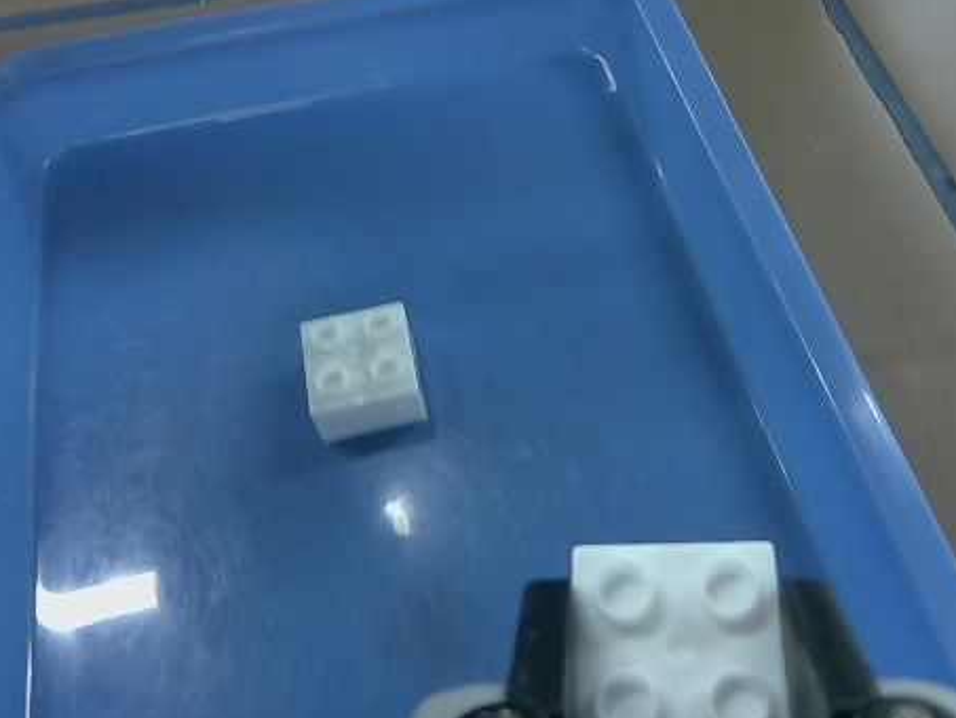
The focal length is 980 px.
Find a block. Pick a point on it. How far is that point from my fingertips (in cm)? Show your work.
Where the fingertips would meet: pixel (677, 647), depth ~ 16.0 cm
Block: pixel (676, 676), depth ~ 13.7 cm
Ahead = object depth - fingertip depth = 13.7 - 16.0 = -2.3 cm
Right of the fingertips ~ -0.2 cm
Down from the fingertips ~ -0.5 cm
Distance = sqrt(ahead**2 + right**2 + down**2) = sqrt((-2.3)**2 + (-0.2)**2 + (-0.5)**2) = 2.4 cm
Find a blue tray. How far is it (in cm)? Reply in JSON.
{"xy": [174, 583], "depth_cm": 27.2}
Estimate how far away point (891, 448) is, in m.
0.27
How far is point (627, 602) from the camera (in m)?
0.14
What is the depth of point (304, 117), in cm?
37.5
